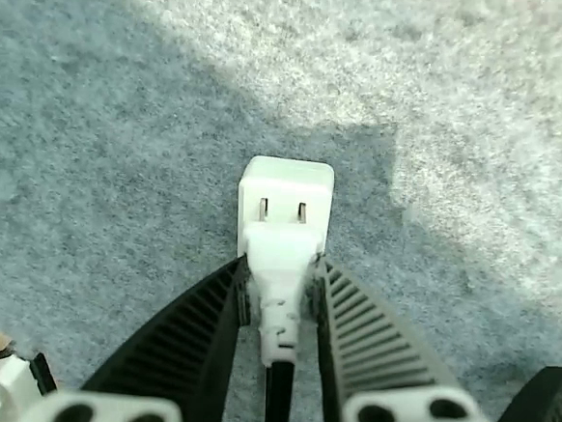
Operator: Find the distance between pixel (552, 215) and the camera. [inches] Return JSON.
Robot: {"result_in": 5.5}
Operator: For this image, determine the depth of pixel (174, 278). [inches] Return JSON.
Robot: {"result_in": 7.3}
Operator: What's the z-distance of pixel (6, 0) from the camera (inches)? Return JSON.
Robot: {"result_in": 5.3}
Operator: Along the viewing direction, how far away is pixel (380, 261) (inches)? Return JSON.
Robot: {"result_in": 6.4}
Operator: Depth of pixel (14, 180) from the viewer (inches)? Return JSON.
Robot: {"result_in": 6.7}
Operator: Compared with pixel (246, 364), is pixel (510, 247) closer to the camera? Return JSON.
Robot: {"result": true}
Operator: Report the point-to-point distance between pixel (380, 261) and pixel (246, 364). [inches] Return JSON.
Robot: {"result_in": 3.5}
